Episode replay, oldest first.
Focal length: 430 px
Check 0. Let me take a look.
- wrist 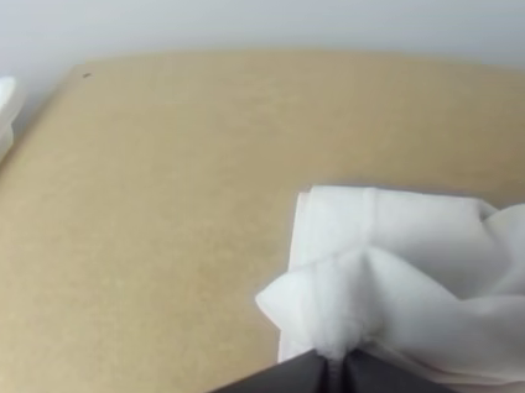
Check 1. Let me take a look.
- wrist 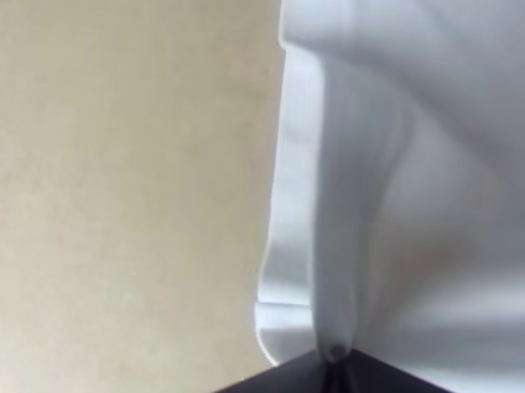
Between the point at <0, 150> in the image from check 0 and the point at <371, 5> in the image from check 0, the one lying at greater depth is the point at <371, 5> in the image from check 0.
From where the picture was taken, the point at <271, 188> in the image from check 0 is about 20.8cm away.
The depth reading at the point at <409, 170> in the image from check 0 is 21.0cm.
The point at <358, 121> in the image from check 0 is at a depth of 24.2cm.
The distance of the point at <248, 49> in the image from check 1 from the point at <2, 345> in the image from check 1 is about 14.5cm.
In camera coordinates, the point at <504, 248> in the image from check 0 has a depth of 14.1cm.
